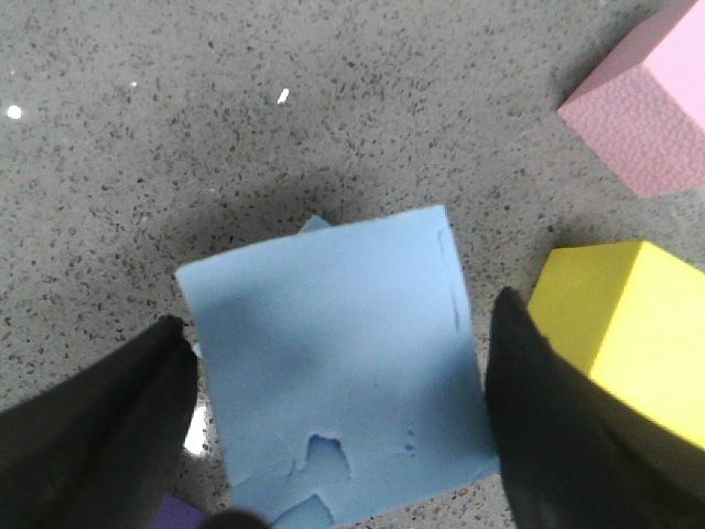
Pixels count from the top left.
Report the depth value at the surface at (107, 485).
0.080 m.
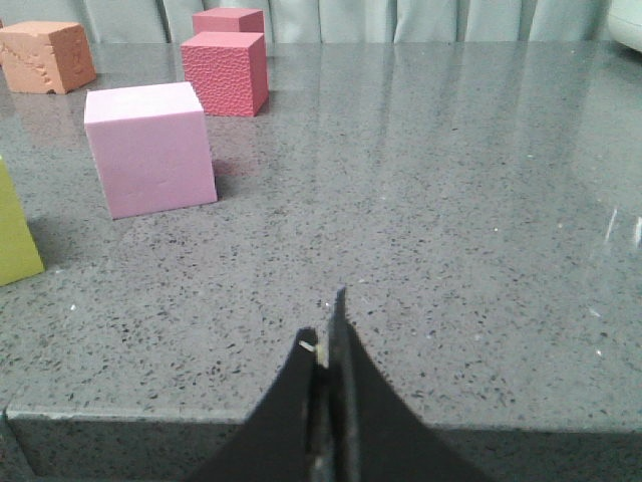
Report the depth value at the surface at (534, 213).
0.294 m.
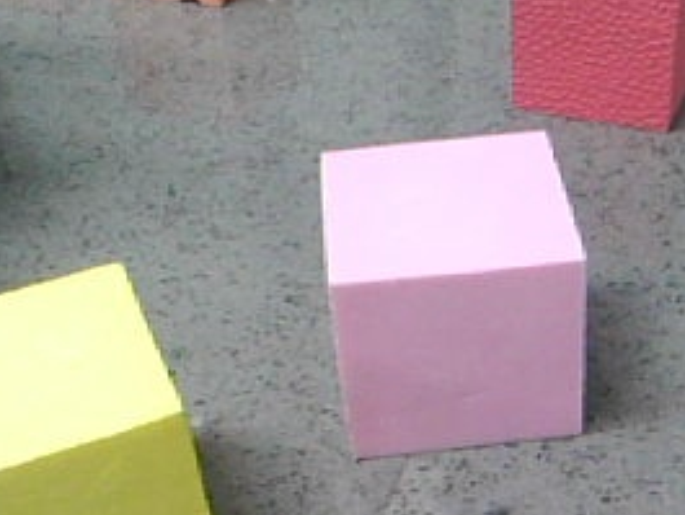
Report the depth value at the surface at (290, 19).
0.554 m.
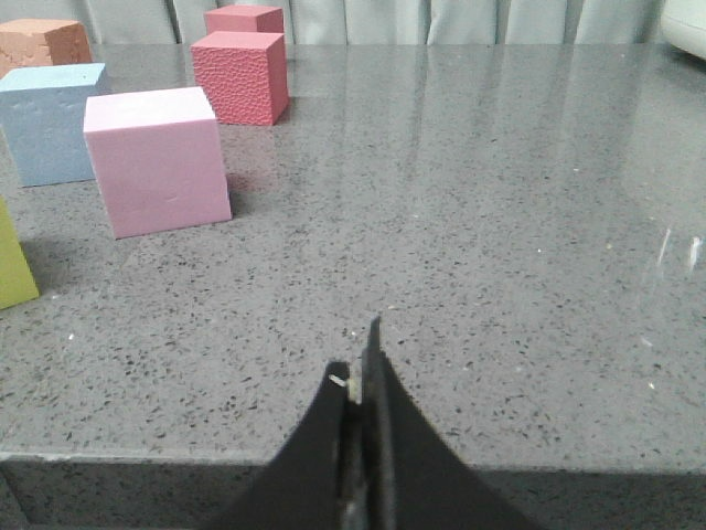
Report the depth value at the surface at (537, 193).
0.336 m.
